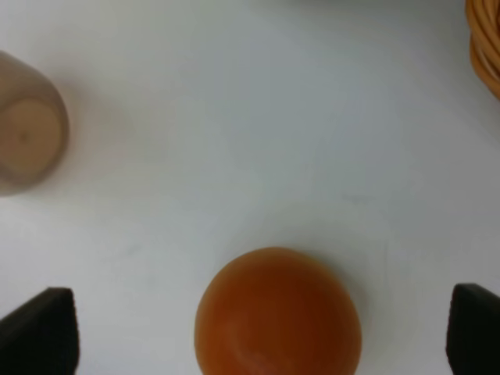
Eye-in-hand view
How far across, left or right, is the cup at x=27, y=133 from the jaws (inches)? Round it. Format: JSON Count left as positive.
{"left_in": 4}
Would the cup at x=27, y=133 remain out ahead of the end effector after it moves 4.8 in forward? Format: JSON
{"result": false}
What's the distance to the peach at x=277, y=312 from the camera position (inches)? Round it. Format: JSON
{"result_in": 7}
